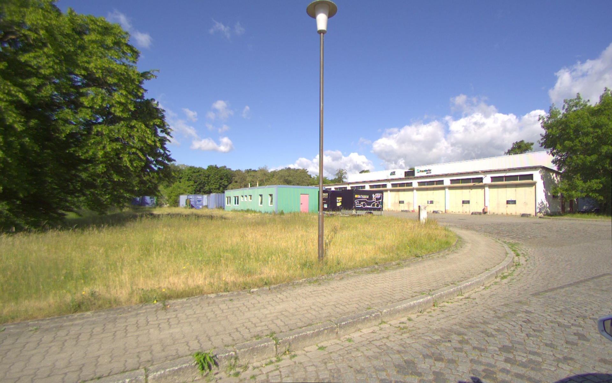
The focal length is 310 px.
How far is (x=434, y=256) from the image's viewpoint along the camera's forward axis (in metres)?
8.27

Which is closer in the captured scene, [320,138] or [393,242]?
[320,138]

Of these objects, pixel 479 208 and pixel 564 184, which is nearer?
pixel 564 184

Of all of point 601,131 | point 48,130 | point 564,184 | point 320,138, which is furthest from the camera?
point 564,184

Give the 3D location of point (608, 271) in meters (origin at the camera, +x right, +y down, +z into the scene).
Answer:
(6.60, 1.65, 6.91)

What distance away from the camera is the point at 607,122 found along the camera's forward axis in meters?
29.5

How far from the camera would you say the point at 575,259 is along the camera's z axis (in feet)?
28.0

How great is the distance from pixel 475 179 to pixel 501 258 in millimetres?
39180

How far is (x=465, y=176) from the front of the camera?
4442 centimetres

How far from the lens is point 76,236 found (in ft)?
27.5

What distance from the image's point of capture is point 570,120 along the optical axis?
32.3 metres

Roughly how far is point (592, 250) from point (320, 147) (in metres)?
9.74

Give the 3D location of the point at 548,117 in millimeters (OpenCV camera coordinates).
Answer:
(27969, -8467, 36546)

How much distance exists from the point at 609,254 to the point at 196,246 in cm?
1180

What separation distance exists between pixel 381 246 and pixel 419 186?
46.0 meters

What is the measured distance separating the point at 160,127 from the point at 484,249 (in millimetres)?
15378

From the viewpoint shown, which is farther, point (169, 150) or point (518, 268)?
point (169, 150)

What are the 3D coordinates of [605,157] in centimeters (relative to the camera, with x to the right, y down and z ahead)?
(2971, -351, 3136)

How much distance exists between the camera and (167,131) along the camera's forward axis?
54.0 feet

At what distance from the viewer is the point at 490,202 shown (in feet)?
135

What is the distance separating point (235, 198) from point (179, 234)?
31.0m

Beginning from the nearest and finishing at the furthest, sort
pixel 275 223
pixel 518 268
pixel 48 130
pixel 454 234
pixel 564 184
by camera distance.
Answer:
pixel 518 268 → pixel 454 234 → pixel 275 223 → pixel 48 130 → pixel 564 184

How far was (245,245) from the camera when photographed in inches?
306
